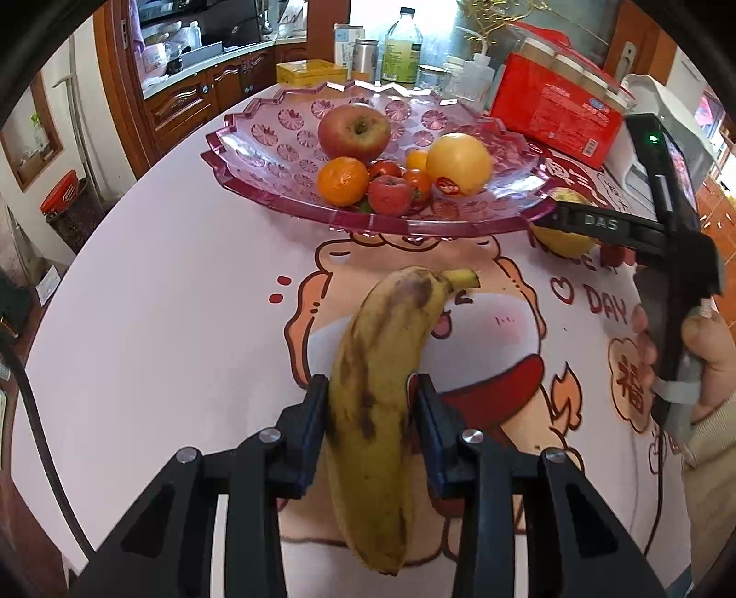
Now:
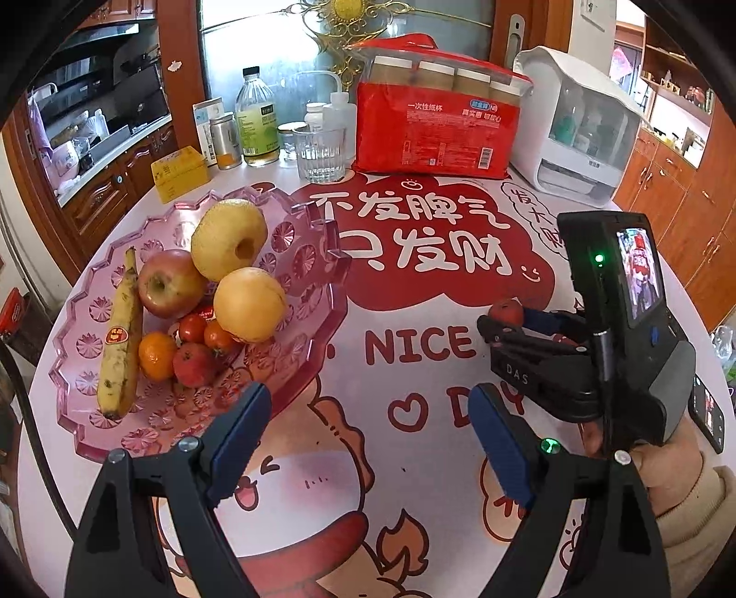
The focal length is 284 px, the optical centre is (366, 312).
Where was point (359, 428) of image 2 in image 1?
[532, 287]
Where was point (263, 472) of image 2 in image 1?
[458, 303]
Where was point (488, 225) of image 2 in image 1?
[592, 196]
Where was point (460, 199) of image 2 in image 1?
[570, 171]
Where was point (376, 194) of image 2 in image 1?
hidden
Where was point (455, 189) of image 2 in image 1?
[565, 163]
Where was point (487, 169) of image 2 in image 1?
[589, 157]
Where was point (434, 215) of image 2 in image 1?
[554, 173]
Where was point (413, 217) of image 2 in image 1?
hidden
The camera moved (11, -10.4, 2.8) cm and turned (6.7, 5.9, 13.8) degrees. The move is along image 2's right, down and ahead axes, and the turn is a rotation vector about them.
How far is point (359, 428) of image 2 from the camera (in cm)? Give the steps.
In image 1: (532, 287)
Lens distortion: too large to triangulate
Depth by eye ≈ 18.3 cm
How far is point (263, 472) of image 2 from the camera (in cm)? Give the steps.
In image 1: (458, 303)
Lens distortion: too large to triangulate
Depth by eye ≈ 15.9 cm
